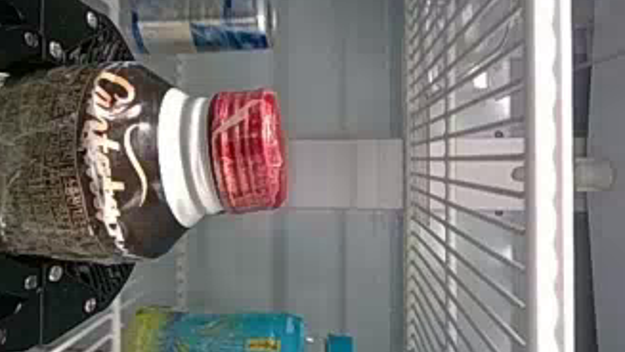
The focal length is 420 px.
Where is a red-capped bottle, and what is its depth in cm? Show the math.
Location: (111, 157)
Endpoints: (109, 66), (109, 261)
Apparent size = 261 - 66 = 195 px
Physical size ≈ 5.9 cm
Distance = focal length * physical size / apparent size = 420 * 5.9 / 195 = 12.7 cm
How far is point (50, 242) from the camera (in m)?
0.121
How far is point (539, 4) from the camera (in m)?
0.159
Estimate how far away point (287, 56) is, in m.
0.523
